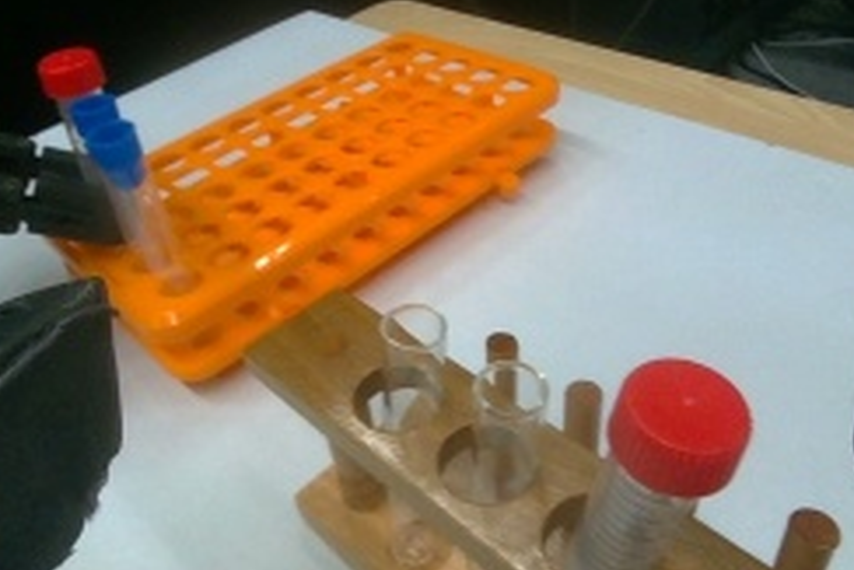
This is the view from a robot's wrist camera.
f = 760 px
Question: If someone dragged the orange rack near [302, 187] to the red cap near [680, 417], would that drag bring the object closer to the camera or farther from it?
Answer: closer

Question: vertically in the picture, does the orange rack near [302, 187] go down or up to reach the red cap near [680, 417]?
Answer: down

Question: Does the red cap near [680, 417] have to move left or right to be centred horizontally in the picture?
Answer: left

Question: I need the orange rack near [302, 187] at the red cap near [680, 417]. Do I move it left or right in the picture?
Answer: right

